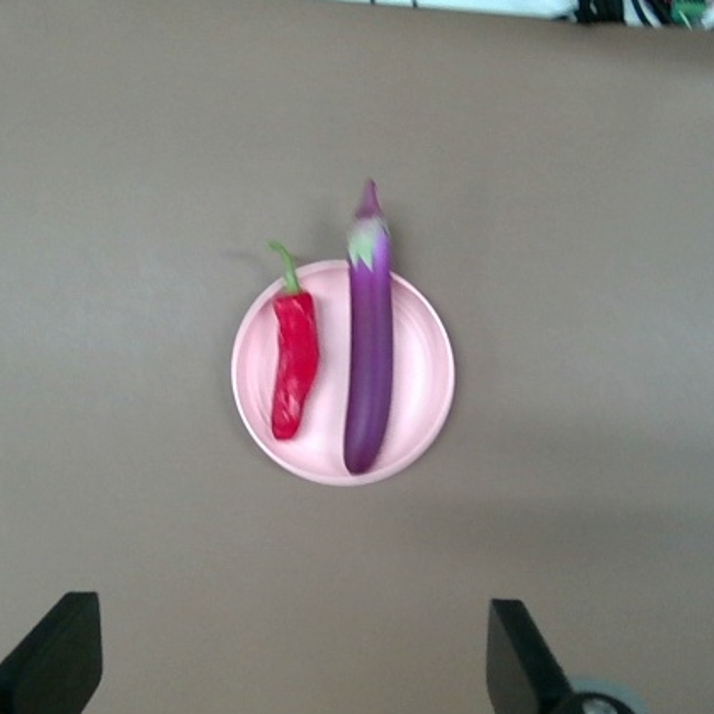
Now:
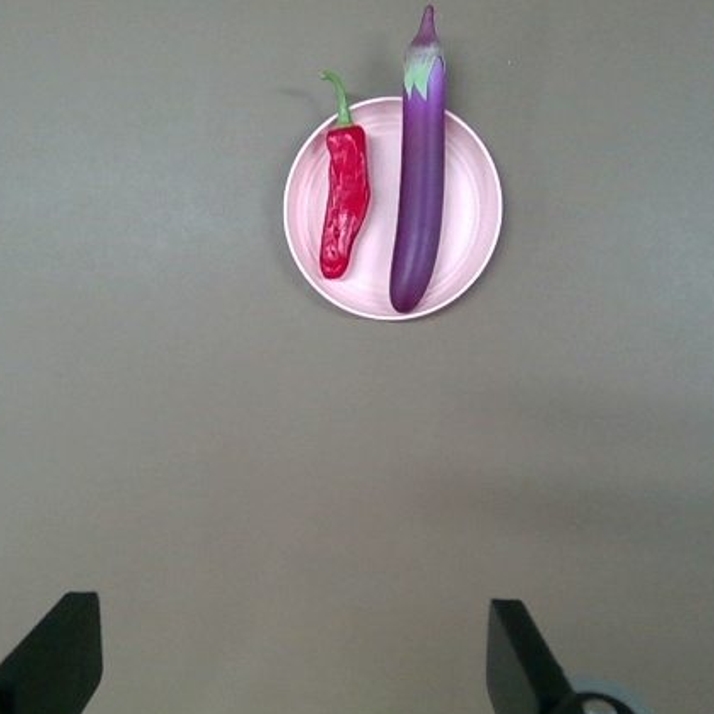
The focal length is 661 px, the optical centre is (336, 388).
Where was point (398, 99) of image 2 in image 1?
[345, 265]
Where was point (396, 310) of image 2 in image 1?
[350, 470]
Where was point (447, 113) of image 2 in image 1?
[393, 277]
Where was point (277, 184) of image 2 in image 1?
[226, 341]
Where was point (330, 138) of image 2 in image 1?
[278, 304]
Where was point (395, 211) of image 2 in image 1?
[346, 371]
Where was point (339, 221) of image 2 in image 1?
[289, 385]
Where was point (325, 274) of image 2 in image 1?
[276, 436]
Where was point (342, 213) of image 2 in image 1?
[292, 378]
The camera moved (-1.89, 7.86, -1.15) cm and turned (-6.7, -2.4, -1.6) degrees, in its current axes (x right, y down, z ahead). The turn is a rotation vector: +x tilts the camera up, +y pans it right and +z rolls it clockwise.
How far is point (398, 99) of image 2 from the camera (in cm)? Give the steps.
In image 1: (345, 265)
Lens distortion: small
With the camera's turn undone = (345, 265) rotated by (6.7, 2.4, 1.6) degrees = (378, 183)
Shift in y = 183 - 99 = 84 px
Pixels from centre = 183 - 388 = -205 px
Depth = (focal length · move down - pixels from centre · move ahead) / shift = (661 · 7.86 - (-205) · (-1.15)) / 84 = (5195.46 - 235.75) / 84 = 4959.71 / 84 = 59.0 cm
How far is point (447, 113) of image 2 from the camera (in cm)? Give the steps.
In image 1: (393, 277)
Lens distortion: small
With the camera's turn undone = (393, 277) rotated by (6.7, 2.4, 1.6) degrees = (427, 197)
Shift in y = 197 - 113 = 84 px
Pixels from centre = 197 - 388 = -191 px
Depth = (focal length · move down - pixels from centre · move ahead) / shift = (661 · 7.86 - (-191) · (-1.15)) / 84 = (5195.46 - 219.65) / 84 = 4975.81 / 84 = 59.2 cm
